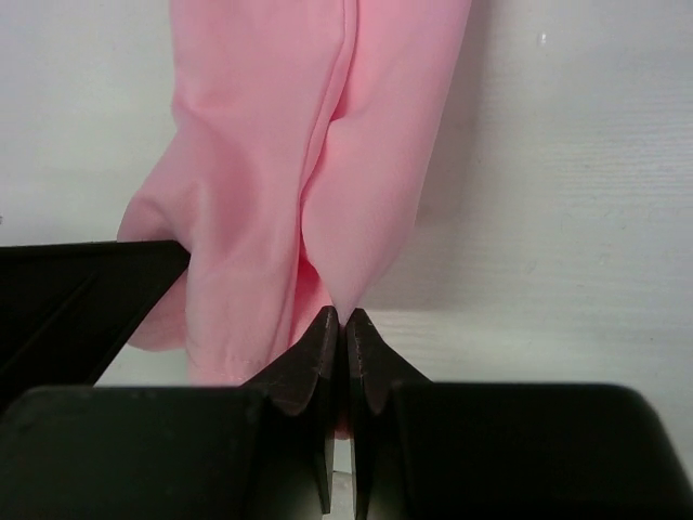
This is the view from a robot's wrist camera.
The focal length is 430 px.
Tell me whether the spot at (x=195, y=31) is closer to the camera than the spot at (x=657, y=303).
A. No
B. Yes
A
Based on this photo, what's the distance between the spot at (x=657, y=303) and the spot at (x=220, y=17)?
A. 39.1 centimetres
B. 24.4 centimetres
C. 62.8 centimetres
B
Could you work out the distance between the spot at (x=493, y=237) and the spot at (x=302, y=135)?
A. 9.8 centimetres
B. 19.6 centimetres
A
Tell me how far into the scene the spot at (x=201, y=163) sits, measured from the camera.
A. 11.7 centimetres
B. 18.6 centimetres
B
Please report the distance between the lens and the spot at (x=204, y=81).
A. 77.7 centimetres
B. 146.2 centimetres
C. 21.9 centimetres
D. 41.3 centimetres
C
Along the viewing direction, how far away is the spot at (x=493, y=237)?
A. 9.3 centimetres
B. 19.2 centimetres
B
